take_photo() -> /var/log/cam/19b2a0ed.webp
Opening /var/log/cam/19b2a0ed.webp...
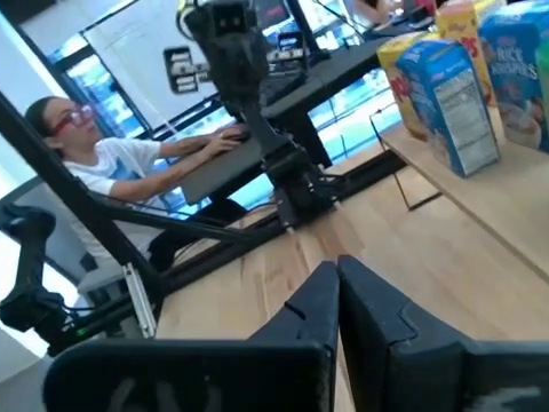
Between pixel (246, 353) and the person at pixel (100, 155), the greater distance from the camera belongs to the person at pixel (100, 155).
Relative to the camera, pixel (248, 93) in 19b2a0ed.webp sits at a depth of 56 cm.
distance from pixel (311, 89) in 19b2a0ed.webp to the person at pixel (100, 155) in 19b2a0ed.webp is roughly 90 cm
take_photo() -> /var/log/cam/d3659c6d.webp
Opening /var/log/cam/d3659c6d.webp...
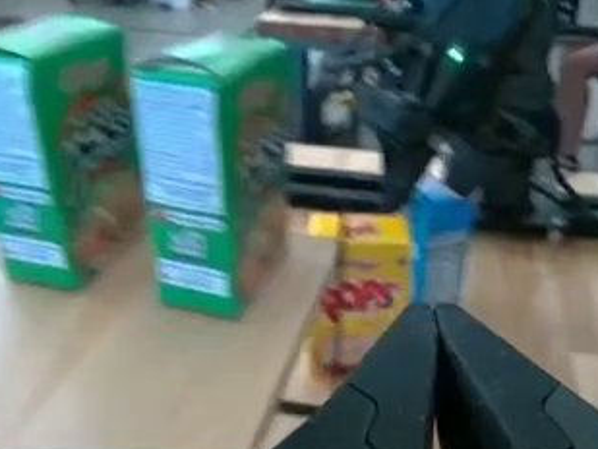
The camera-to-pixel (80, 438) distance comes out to 25 cm.
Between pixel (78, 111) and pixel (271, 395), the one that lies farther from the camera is pixel (78, 111).
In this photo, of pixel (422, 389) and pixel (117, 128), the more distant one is pixel (117, 128).
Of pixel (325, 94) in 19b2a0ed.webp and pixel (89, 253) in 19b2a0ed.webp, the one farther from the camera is pixel (89, 253) in 19b2a0ed.webp.
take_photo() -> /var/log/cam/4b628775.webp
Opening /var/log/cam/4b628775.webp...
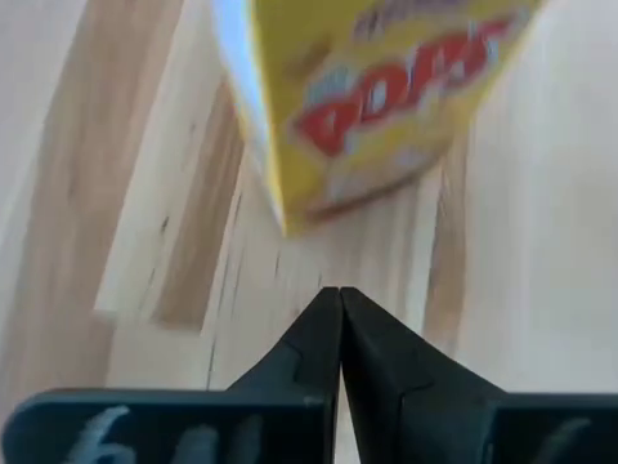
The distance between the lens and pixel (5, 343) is 16 cm.
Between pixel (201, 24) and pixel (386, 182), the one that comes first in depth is pixel (386, 182).
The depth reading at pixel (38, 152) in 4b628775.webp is 18 cm.
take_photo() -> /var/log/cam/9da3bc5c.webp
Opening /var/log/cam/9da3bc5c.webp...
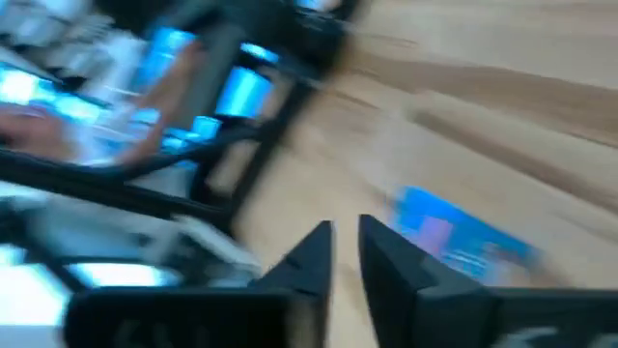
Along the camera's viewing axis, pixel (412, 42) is 43 cm out.
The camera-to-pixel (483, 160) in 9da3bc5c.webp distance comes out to 30 cm.
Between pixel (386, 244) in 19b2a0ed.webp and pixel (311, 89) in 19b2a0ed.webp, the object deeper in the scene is pixel (311, 89) in 19b2a0ed.webp.
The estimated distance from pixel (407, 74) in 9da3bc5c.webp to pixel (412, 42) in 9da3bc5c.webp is 5 cm.
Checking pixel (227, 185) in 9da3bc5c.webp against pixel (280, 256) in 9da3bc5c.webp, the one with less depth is pixel (280, 256) in 9da3bc5c.webp.
